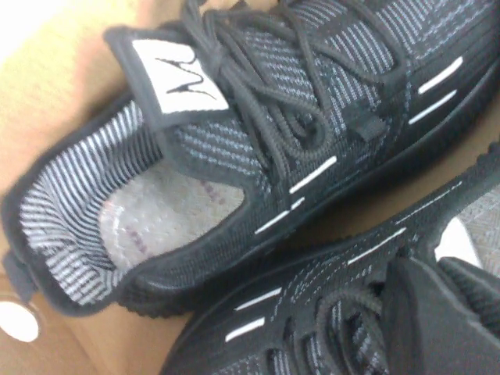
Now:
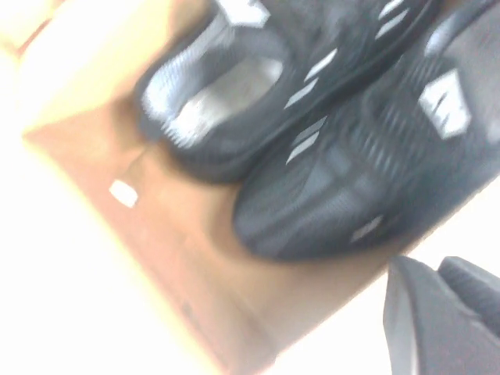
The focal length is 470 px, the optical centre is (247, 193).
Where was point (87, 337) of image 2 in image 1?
out of view
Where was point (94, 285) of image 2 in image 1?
out of view
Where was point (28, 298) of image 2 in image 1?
out of view
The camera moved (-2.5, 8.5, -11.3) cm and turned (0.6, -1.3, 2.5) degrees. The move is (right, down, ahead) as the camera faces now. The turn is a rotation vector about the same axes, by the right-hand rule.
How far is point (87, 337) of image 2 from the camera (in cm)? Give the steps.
Same point in image 1: out of view, so can't triangulate
Depth ≈ 43.6 cm
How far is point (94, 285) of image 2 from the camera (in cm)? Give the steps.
Same point in image 1: out of view, so can't triangulate
Depth ≈ 43.9 cm
